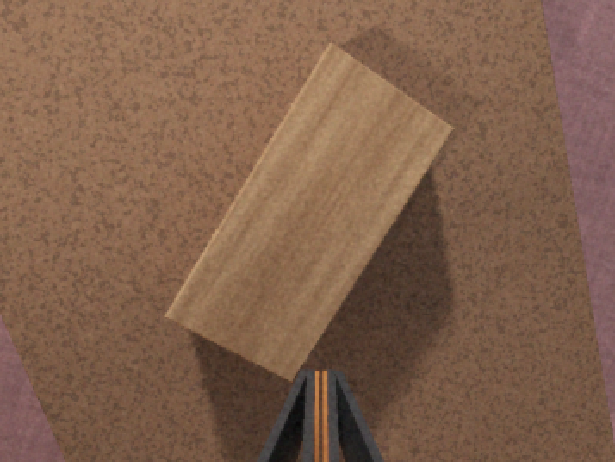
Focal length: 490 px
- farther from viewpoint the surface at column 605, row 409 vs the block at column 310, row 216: The surface at column 605, row 409.
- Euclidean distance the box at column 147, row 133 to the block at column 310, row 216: 1.7 in.
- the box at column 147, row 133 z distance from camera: 4.5 in.
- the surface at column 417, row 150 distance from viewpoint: 4.0 in.
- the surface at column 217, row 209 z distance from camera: 4.6 in.
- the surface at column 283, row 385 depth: 5.0 in.
